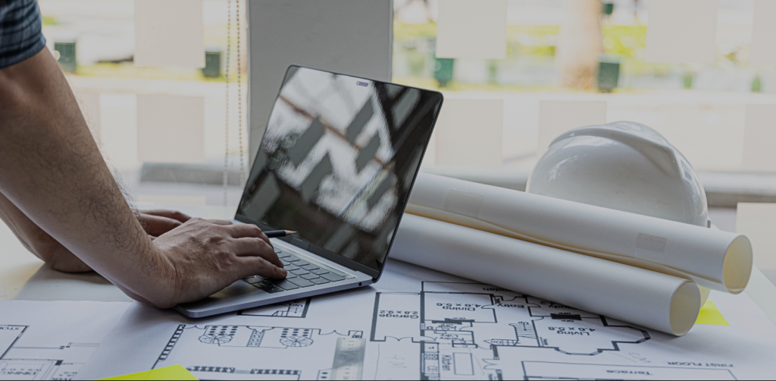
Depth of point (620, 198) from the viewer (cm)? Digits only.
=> 124.9
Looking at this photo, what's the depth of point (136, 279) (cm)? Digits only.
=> 110.7
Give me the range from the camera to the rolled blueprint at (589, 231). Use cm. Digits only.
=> 118.7
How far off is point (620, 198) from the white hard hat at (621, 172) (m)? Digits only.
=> 0.034
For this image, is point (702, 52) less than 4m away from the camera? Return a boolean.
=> true
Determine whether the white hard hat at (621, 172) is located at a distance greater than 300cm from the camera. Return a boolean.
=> false
